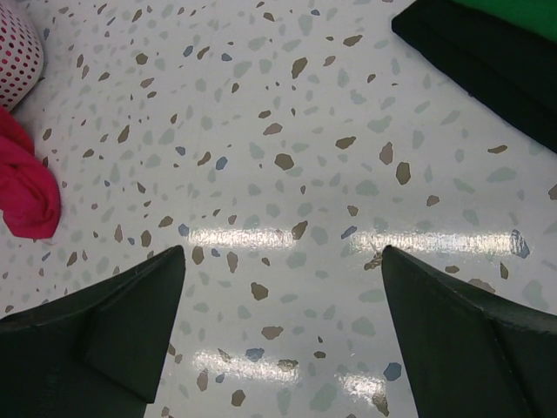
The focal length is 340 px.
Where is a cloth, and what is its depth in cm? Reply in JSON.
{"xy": [506, 64], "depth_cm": 24.3}
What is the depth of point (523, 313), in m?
0.078
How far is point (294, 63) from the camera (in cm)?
35.5
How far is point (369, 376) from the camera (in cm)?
27.6
